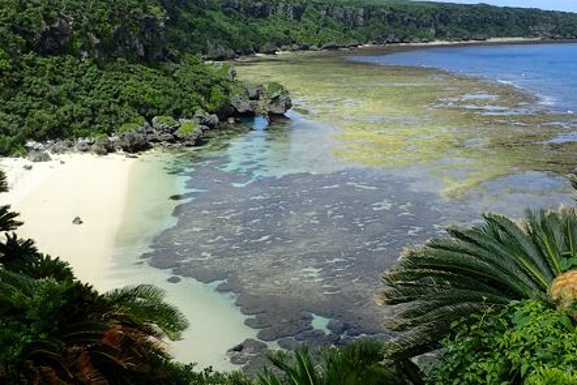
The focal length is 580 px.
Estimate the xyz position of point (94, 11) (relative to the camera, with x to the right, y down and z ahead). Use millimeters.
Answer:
(-19760, -18619, 61349)

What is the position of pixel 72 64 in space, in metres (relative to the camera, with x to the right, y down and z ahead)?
(-20.10, -11.98, 56.16)

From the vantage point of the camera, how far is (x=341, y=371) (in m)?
8.96

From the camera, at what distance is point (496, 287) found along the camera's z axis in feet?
31.6

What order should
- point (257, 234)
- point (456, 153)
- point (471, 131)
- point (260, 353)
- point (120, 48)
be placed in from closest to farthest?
point (260, 353) < point (257, 234) < point (456, 153) < point (471, 131) < point (120, 48)

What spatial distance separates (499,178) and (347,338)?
20681 mm

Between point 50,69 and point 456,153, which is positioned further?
point 50,69

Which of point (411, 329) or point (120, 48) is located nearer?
point (411, 329)

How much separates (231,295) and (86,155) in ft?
79.2

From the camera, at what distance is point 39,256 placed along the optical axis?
43.6ft

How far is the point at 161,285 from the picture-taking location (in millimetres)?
22683

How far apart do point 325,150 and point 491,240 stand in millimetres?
34256

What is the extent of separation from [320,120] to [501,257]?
4695 centimetres

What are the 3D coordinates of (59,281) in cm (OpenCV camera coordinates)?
(-446, 174, 1176)

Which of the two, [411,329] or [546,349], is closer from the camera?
[546,349]

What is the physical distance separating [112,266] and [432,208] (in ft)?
52.7

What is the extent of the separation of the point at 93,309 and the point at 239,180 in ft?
87.6

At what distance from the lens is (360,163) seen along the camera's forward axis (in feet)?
131

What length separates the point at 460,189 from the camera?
109ft

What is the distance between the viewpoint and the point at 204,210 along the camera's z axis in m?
31.2

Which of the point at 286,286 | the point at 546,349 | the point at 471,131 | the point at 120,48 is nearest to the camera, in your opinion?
the point at 546,349

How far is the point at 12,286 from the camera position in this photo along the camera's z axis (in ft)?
31.5

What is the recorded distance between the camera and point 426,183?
34.6 m
